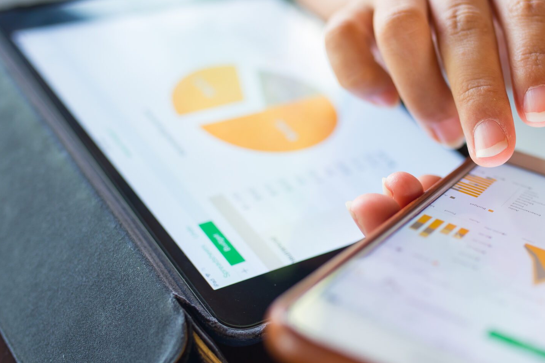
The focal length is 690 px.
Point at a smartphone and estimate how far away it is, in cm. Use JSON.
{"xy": [503, 313], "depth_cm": 18.7}
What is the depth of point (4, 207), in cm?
25.2
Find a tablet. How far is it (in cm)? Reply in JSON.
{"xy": [220, 127], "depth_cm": 28.9}
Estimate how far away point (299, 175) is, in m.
0.268
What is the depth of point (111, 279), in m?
0.213
